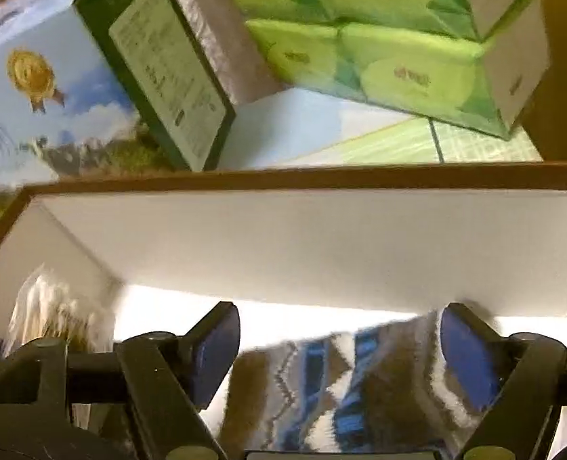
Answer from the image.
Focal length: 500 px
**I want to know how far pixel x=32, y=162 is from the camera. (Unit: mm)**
415 mm.

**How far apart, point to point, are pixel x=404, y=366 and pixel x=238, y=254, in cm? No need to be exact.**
12 cm.

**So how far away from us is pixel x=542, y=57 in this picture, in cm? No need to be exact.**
34 cm.

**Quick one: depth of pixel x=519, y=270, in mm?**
214 mm.

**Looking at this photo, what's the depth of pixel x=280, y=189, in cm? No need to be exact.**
23 cm.

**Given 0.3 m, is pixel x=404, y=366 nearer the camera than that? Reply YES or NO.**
YES.

